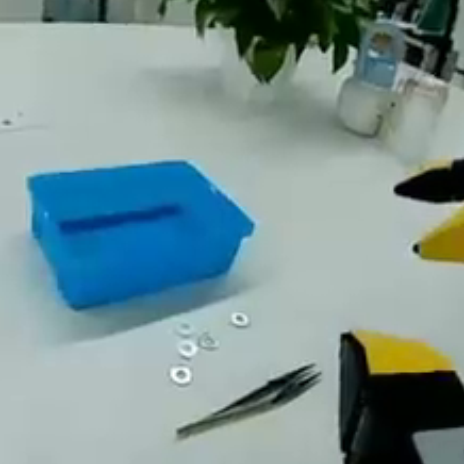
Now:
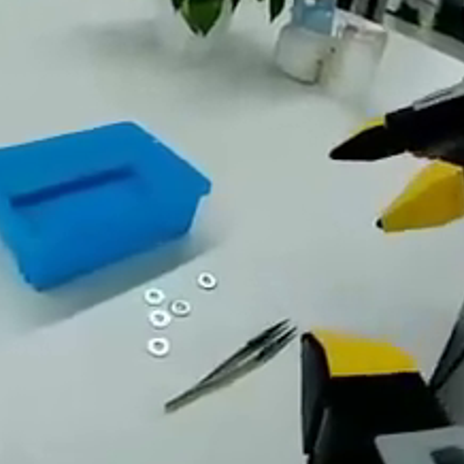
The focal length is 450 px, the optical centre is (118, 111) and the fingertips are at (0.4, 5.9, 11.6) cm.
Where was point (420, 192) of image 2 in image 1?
[463, 222]
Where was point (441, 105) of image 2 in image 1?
out of view
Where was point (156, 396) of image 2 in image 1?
[171, 422]
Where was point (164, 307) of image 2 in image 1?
[193, 339]
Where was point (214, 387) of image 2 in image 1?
[230, 419]
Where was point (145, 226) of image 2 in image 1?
[186, 261]
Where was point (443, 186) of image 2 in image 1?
out of view
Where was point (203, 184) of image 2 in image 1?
[247, 225]
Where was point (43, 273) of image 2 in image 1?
[81, 294]
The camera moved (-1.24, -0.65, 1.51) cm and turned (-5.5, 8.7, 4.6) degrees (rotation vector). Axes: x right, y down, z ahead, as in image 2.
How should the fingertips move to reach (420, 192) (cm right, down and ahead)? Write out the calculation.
Match in image 1: (463, 222)
Lens distortion: too large to triangulate
Estimated depth ≈ 19.2 cm
Right of the camera ≈ 15.6 cm
Down from the camera ≈ 4.2 cm
Offset = (right, down, depth) - fingertips = (15.6, 4.2, 19.2) - (0.4, 5.9, 11.6) = (15.2, -1.7, 7.6) cm
Is that point where the fingertips would close? no
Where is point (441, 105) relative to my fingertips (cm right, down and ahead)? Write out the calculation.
Match in image 1: out of view, so can't triangulate
Estimated depth ≈ 23.5 cm
Right of the camera ≈ 20.7 cm
Down from the camera ≈ -0.4 cm
Offset = (right, down, depth) - fingertips = (20.7, -0.4, 23.5) - (0.4, 5.9, 11.6) = (20.3, -6.3, 11.9) cm
Is that point where the fingertips would close? no
